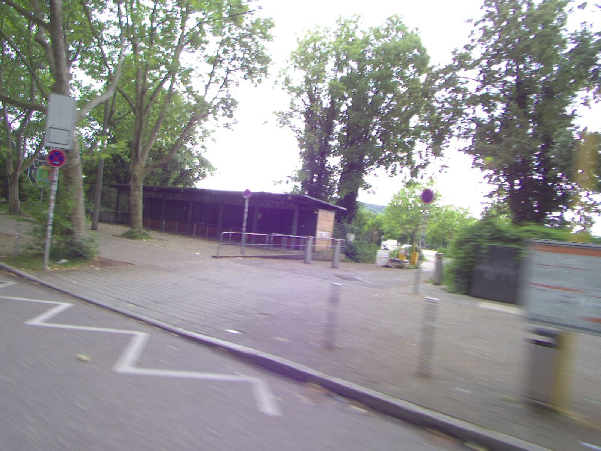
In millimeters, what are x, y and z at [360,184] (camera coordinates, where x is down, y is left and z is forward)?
(-3257, -4905, 30826)

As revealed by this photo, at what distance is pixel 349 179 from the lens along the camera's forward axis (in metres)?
30.1

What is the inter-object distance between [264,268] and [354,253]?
14.6 m

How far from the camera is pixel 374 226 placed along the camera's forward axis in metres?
36.2

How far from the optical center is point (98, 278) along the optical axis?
8332mm

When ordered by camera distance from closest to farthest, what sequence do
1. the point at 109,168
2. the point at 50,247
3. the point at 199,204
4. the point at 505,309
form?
the point at 50,247
the point at 505,309
the point at 199,204
the point at 109,168

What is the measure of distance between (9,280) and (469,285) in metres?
12.4

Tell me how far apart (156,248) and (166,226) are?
15553mm

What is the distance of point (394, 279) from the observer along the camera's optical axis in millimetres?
15851

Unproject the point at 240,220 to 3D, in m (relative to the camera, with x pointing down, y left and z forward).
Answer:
(-0.32, 4.33, 26.28)

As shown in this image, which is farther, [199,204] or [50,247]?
[199,204]

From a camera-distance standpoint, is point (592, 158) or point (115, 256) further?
point (115, 256)

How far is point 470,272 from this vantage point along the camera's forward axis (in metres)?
12.2

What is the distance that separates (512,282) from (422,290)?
2537 millimetres

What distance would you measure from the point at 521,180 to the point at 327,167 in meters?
14.4

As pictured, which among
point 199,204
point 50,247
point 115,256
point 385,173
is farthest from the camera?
point 385,173

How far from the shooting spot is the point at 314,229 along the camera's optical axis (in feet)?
76.5

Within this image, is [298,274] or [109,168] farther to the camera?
[109,168]

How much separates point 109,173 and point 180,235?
78.2 ft

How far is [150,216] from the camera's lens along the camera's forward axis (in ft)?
103

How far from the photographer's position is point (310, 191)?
31504mm

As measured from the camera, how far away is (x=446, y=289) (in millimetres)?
13138

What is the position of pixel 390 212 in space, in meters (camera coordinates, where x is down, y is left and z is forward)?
(-1.74, -12.27, 51.30)
